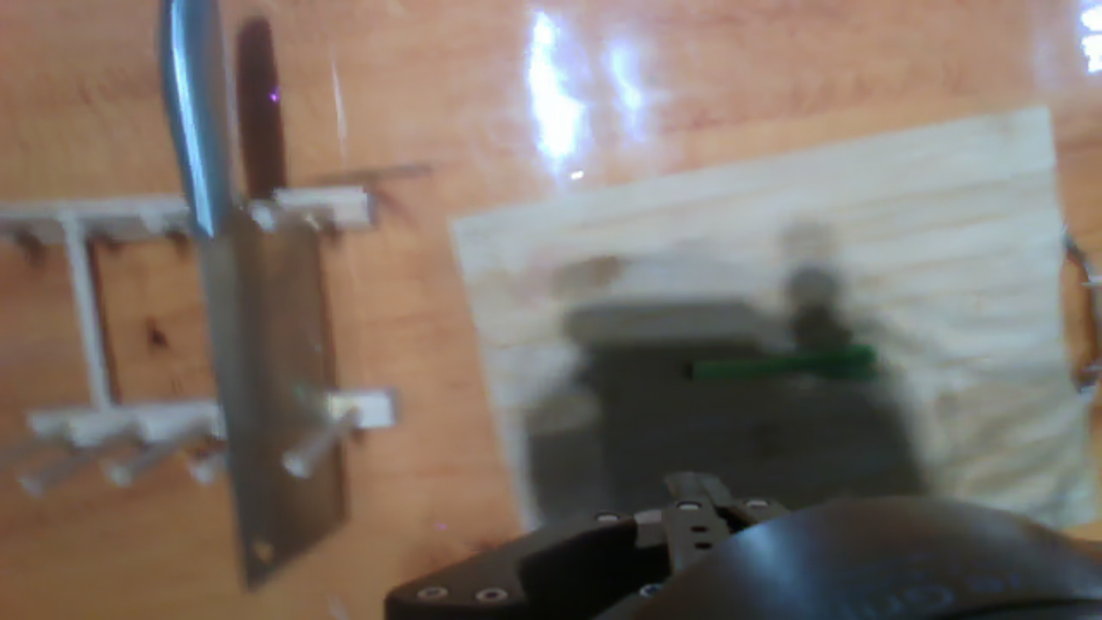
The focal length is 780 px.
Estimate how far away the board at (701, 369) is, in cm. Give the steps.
Actual span ≈ 32.2 cm
Edges: (492, 401), (1059, 315)
Apparent span = √((1059 - 492)² + (401 - 315)²) = 573 px
Distance from the camera = focal length · actual span / apparent span = 780 · 32.2 / 573 = 43.8 cm
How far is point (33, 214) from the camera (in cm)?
44.0
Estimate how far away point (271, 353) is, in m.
0.40
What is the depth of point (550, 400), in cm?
44.9
